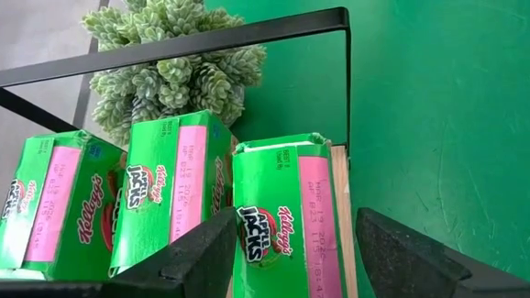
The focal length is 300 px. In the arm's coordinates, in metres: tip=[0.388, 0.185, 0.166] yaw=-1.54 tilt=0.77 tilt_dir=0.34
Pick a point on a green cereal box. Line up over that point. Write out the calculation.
Green cereal box: pixel (289, 276)
Where the gripper would land: (297, 219)
Gap right in the picture ~ -0.003 m
Gap up in the picture ~ -0.020 m
Picture right, in the arm's axes = (cos(yaw), sin(yaw)) = (cos(-1.54), sin(-1.54)) = (0.031, -1.000)
Picture up, in the arm's axes = (-sin(yaw), cos(yaw)) = (1.000, 0.031)
Move = gap right * picture right + gap up * picture up = -0.003 * (0.031, -1.000) + (-0.020) * (1.000, 0.031) = (-0.020, 0.002) m
New position = tip + move = (0.388, 0.185) + (-0.020, 0.002) = (0.368, 0.187) m
Length of the move = sqrt((-0.020)**2 + 0.002**2) = 0.02010 m
Lined up already (within 0.02 m)? 0.02010 >= 0.02, so no
